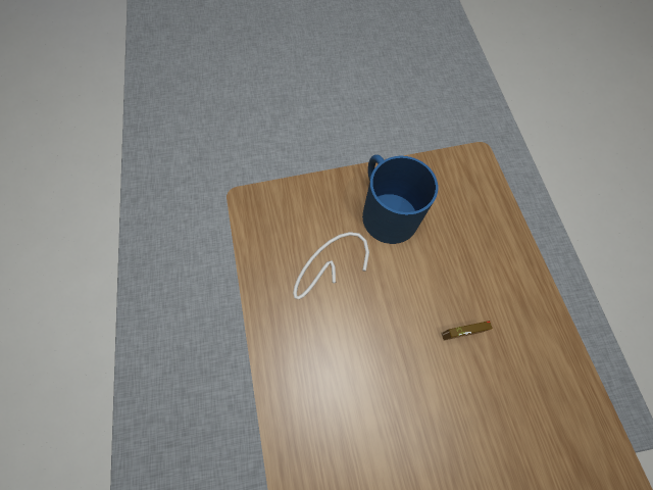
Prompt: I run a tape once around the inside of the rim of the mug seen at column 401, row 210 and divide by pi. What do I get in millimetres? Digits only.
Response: 77

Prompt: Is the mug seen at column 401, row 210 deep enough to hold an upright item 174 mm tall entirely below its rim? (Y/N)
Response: N

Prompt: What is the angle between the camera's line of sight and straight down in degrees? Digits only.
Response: 22

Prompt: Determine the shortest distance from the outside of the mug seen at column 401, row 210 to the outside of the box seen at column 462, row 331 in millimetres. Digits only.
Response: 134

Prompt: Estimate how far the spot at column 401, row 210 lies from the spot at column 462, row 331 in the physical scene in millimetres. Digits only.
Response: 190

